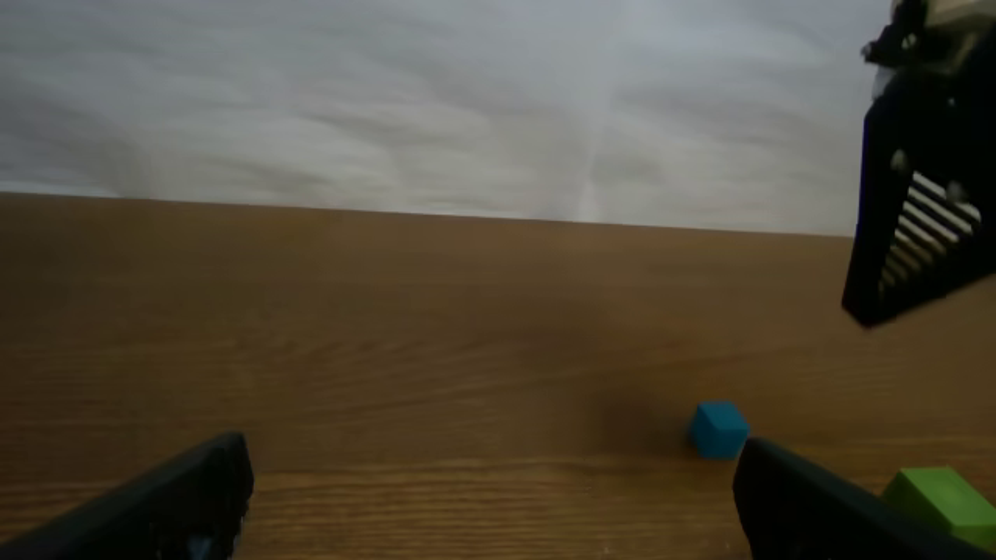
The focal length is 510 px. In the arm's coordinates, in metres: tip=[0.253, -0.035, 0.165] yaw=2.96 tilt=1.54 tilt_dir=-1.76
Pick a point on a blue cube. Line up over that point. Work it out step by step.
Blue cube: pixel (721, 428)
Going straight down, the gripper lands: below the picture
Offset right in the picture: about 0.164 m
Offset up in the picture: about 0.189 m
Picture right, in the arm's axes = (cos(yaw), sin(yaw)) = (cos(2.96), sin(2.96)) = (-0.984, 0.181)
Picture up, in the arm's axes = (-sin(yaw), cos(yaw)) = (-0.181, -0.984)
Move = offset right * picture right + offset up * picture up = 0.164 * (-0.984, 0.181) + 0.189 * (-0.181, -0.984) = (-0.196, -0.156) m
New position = tip + move = (0.253, -0.035) + (-0.196, -0.156) = (0.057, -0.191) m
Length of the move = sqrt((-0.196)^2 + (-0.156)^2) = 0.251 m
Lined up before moving (within 0.02 m)? 0.251 >= 0.02, so no
